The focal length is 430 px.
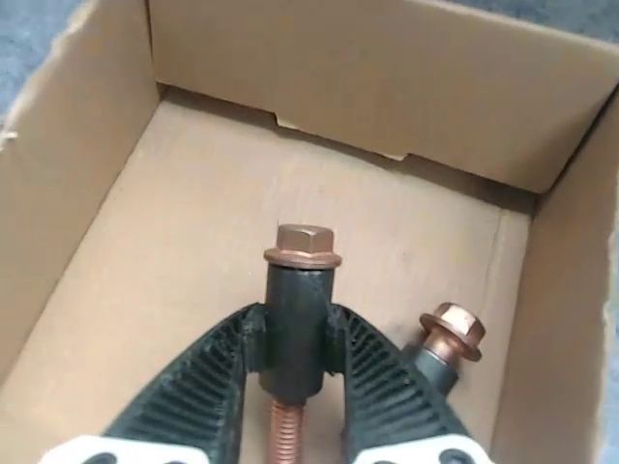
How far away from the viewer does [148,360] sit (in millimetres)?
138

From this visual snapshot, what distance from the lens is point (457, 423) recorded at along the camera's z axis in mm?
81

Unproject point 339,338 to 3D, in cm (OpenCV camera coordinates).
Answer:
(0.5, 2.7, 11.2)

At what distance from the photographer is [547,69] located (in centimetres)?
12.6

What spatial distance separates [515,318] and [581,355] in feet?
0.138

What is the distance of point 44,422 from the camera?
13.0 cm

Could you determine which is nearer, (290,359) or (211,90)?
(290,359)

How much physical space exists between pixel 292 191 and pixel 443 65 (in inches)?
2.59

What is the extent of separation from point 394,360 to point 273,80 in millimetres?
106

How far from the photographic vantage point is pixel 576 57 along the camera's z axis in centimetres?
12.2

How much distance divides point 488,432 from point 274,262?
3.36 inches

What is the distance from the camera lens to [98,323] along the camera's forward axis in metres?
0.142

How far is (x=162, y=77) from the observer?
16.6cm

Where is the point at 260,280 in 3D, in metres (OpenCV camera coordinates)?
(-0.020, 0.016, 0.148)

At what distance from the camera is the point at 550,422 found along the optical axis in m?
0.106

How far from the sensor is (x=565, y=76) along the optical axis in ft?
0.413

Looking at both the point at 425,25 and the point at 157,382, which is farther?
the point at 425,25

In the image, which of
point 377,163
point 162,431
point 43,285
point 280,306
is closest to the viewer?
point 162,431

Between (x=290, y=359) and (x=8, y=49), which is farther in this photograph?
(x=8, y=49)

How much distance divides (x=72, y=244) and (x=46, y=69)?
0.187 feet

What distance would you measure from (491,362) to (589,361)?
0.044 m

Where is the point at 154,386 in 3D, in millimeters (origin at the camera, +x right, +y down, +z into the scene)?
(-33, 31, 88)

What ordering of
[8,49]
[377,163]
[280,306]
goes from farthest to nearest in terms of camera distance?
[8,49], [377,163], [280,306]
